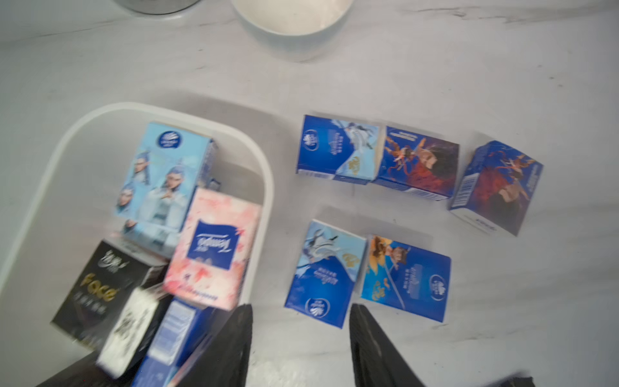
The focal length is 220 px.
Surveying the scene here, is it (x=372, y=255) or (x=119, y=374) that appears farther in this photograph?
(x=372, y=255)

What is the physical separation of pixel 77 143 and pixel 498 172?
1.194 ft

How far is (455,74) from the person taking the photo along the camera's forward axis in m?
0.26

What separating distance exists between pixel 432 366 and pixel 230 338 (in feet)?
0.73

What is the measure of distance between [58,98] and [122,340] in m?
0.25

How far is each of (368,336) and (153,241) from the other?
182 mm

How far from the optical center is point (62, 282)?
0.18 m

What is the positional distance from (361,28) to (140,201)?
289mm

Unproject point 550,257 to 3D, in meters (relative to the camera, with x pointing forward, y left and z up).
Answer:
(0.223, -0.257, -0.061)

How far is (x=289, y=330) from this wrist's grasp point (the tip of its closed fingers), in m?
0.13

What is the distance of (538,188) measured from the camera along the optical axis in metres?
0.24

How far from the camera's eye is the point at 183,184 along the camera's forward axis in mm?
164

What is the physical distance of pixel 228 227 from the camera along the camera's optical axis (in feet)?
0.52

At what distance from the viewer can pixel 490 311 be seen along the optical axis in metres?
0.21

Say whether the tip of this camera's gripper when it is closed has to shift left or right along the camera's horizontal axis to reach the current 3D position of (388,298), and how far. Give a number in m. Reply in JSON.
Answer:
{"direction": "right", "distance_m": 0.074}

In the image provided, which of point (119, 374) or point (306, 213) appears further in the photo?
point (306, 213)

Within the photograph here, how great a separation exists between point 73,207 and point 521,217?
1.276 feet

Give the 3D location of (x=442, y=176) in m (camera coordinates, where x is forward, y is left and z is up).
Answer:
(0.204, -0.133, 0.015)

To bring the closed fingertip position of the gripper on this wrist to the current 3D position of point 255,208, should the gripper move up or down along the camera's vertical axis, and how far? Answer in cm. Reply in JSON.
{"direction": "up", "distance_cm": 4.0}

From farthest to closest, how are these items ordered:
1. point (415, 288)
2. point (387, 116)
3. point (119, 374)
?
point (387, 116), point (415, 288), point (119, 374)

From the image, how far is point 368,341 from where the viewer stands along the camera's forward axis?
75mm

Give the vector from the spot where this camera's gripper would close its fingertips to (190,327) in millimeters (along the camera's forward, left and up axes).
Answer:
(55, 78, -36)

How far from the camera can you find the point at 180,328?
149 mm

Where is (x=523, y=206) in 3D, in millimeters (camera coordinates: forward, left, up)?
(201, -206, -11)

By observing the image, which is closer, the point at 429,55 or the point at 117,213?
the point at 117,213

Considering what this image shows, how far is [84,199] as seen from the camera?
0.18 m

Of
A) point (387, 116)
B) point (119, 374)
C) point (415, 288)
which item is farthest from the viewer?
point (387, 116)
